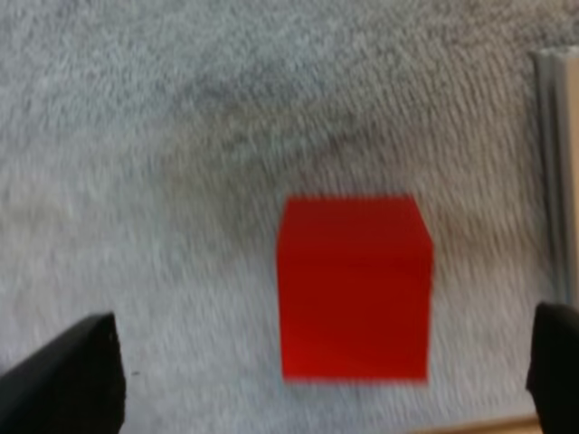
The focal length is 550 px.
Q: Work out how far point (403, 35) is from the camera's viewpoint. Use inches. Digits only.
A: 6.1
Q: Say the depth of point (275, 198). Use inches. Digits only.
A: 6.8
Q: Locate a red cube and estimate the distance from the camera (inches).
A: (353, 285), 5.1 inches
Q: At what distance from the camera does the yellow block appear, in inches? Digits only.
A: Not in the image.
